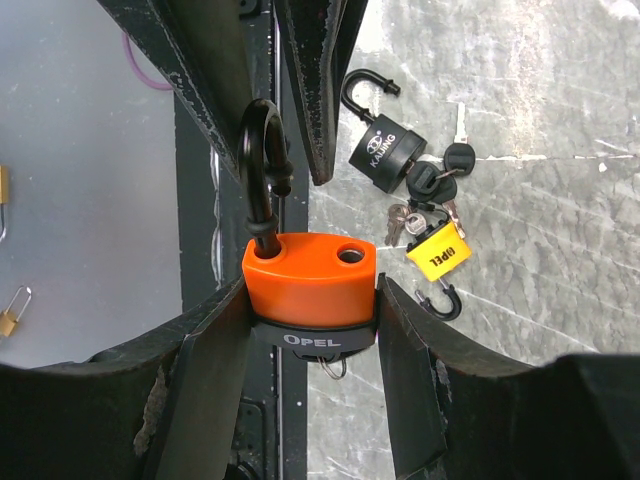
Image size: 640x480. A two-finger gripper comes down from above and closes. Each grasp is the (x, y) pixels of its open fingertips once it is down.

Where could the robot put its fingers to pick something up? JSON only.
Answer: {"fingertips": [[369, 194], [451, 131]]}

